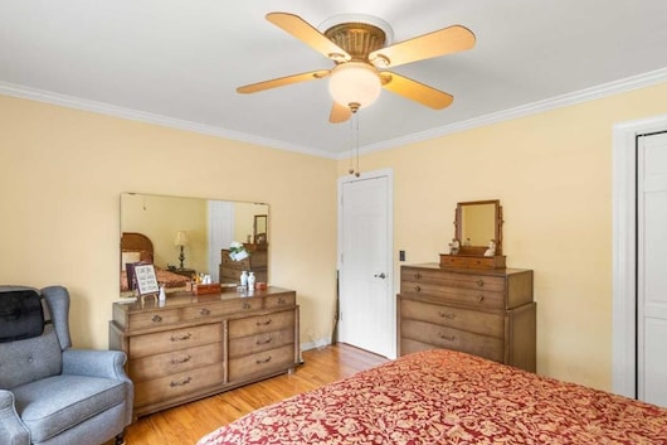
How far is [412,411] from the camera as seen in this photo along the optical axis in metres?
1.35

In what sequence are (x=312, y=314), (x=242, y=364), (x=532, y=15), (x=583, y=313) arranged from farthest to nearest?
(x=312, y=314) → (x=242, y=364) → (x=583, y=313) → (x=532, y=15)

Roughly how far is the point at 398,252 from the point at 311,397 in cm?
257

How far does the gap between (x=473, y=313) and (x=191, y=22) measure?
2.56 meters

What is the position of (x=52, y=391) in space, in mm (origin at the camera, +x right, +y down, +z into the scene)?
(-1627, 982, 2167)

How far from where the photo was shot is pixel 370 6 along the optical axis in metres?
1.65

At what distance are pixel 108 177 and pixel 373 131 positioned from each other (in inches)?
94.7

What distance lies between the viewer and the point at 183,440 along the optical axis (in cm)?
246

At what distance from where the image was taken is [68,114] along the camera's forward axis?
2.94 metres

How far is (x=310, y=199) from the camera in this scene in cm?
442

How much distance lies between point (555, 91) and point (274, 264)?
3104mm

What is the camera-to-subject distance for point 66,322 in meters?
2.64

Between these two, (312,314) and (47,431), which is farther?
(312,314)

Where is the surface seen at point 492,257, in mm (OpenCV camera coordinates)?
(1309, 289, 2866)

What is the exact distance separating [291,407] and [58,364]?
202 centimetres

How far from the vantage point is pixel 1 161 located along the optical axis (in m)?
2.70

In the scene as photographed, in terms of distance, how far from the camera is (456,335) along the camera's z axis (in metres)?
2.74

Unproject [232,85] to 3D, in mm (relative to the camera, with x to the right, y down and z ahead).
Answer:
(-706, -965, 2585)

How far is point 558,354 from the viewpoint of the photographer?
2.69 metres

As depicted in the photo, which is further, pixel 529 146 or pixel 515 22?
pixel 529 146

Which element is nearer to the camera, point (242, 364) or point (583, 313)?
point (583, 313)

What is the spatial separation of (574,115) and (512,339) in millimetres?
1735

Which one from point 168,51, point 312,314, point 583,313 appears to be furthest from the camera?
point 312,314
